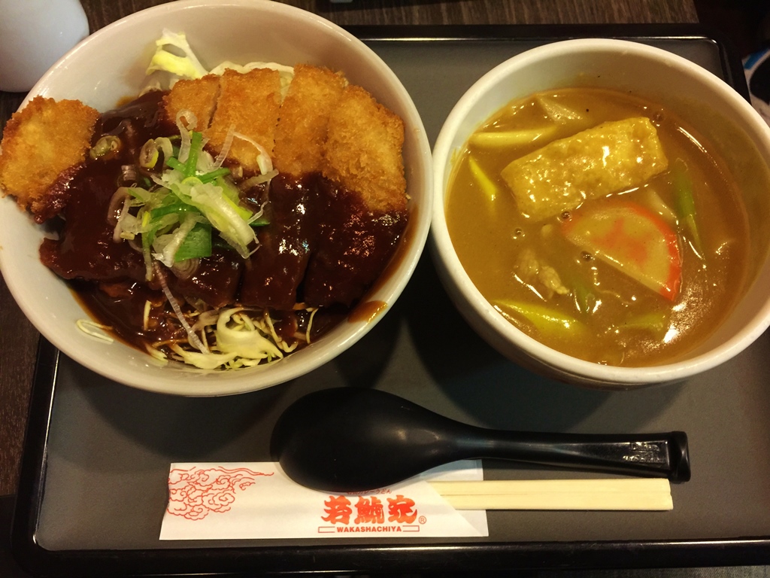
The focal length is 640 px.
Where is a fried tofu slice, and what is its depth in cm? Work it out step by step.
Position in the image: (586, 167)
Edge pixels: (512, 192), (659, 141)
Size in pixels = √((659 − 512)² + (192 − 141)²) = 156 px
Real size ≈ 6.3 cm
Distance from the camera = focal length × real size ÷ size in pixels = 640 × 6.3 ÷ 156 = 25.8 cm
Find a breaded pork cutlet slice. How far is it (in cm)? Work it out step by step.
Position in the image: (367, 151)
Edge pixels: (347, 86), (386, 211)
Size in pixels = √((386 − 347)² + (211 − 86)²) = 131 px
Real size ≈ 5.0 cm
Distance from the camera = focal length × real size ÷ size in pixels = 640 × 5.0 ÷ 131 = 24.4 cm
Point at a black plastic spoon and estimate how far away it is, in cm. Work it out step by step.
Position in the image: (435, 440)
Edge pixels: (274, 437), (686, 455)
Size in pixels = √((686 − 274)² + (455 − 437)²) = 412 px
Real size ≈ 16.7 cm
Distance from the camera = focal length × real size ÷ size in pixels = 640 × 16.7 ÷ 412 = 25.9 cm
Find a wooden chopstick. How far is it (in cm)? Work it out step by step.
Position in the image: (558, 494)
Edge pixels: (428, 482), (669, 494)
Size in pixels = √((669 − 428)² + (494 − 482)²) = 241 px
Real size ≈ 9.8 cm
Distance from the camera = focal length × real size ÷ size in pixels = 640 × 9.8 ÷ 241 = 26.0 cm
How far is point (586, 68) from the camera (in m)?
0.269
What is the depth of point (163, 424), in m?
0.274
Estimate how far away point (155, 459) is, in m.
0.270
